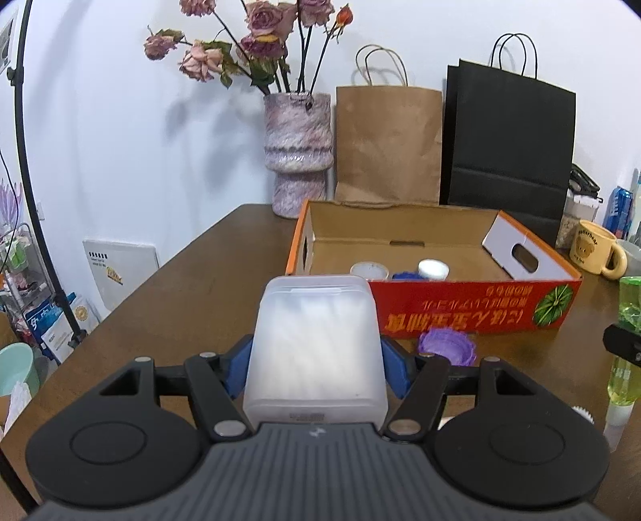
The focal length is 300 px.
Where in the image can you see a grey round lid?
[371,271]

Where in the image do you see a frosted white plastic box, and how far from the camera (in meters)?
[317, 349], 0.123 meters

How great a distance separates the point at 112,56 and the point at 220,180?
0.569 metres

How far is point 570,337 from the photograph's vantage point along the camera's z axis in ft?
0.848

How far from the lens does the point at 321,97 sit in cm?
47.0

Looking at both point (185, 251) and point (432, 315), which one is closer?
point (432, 315)

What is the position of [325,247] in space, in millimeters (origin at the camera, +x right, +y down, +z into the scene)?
(10, -31, 457)

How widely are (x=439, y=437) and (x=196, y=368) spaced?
0.074 meters

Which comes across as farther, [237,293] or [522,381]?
[237,293]

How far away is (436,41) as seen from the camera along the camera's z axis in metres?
0.442

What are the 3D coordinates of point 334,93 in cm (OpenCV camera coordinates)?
(3.2, -36.2, 54.5)

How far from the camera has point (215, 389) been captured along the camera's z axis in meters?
0.076

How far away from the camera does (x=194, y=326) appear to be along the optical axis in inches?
11.67

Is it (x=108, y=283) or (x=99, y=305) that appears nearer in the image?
(x=108, y=283)

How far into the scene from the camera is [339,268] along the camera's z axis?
0.404 m

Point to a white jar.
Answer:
(433,269)

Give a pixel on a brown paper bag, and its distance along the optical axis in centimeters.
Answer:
[389, 144], 51.5 centimeters

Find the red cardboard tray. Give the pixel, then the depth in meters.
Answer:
(473, 309), 0.258 meters

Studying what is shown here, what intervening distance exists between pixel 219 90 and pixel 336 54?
0.920 feet

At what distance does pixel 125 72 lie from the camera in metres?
0.580

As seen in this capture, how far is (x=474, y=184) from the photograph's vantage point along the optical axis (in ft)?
1.536

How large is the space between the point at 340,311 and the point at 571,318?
362 millimetres

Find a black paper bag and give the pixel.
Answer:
(509, 144)
